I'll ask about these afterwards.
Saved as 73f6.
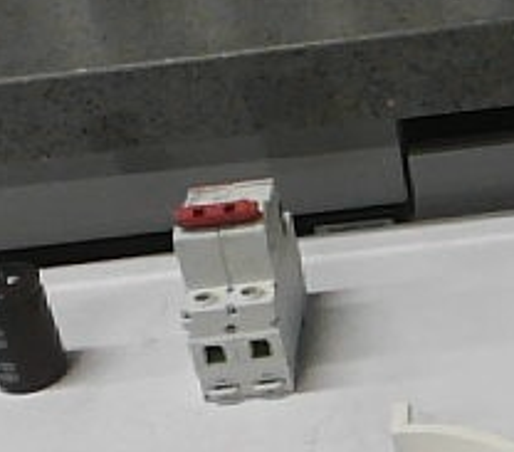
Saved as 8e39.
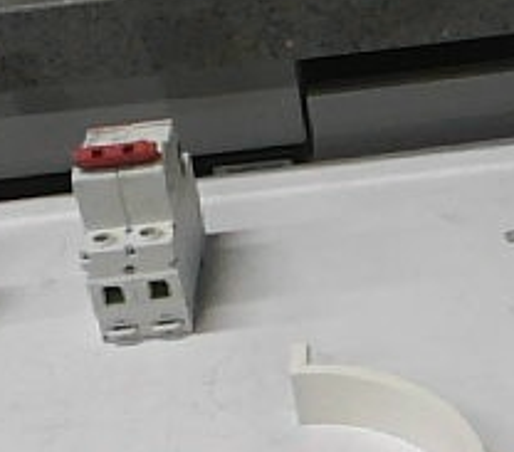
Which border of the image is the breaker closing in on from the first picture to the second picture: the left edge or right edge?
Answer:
Left edge
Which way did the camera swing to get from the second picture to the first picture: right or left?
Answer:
Left
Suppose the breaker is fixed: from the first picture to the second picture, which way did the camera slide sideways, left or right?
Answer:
Right
